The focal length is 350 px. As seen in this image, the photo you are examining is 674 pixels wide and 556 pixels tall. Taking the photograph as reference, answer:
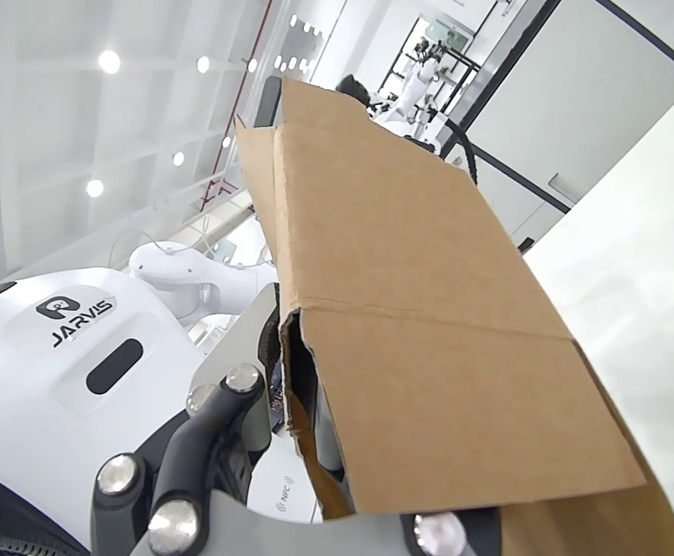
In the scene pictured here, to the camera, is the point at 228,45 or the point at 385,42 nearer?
the point at 228,45

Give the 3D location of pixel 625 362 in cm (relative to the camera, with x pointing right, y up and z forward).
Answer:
(31.4, -9.2, 38.5)

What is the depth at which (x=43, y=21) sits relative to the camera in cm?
287.6

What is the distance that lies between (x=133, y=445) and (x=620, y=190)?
731 millimetres

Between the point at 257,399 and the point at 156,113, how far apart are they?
5.69 m

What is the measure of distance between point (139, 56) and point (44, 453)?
518.4 cm

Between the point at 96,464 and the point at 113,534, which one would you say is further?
the point at 96,464

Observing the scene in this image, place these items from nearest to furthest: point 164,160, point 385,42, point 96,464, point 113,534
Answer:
1. point 113,534
2. point 96,464
3. point 164,160
4. point 385,42

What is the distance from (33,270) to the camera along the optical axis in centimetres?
383.0

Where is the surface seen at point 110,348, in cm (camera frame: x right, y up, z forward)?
(-22.9, -7.1, 32.9)

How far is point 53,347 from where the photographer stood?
0.949ft

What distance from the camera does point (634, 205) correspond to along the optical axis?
505 millimetres

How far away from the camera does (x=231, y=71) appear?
5679 millimetres

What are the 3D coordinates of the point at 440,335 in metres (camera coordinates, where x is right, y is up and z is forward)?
(0.026, -0.015, 0.093)

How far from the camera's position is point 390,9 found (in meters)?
5.84

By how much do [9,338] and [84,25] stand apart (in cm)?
452.0

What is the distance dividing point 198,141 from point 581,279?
6.19 metres

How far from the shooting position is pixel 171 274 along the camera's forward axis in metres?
0.54

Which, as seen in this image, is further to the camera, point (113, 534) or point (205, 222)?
point (205, 222)

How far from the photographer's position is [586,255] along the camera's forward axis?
53.8 centimetres

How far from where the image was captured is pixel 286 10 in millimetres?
5902

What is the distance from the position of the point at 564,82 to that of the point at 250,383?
95.9 cm

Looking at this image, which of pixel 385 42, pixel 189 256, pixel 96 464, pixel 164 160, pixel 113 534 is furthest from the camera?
pixel 385 42
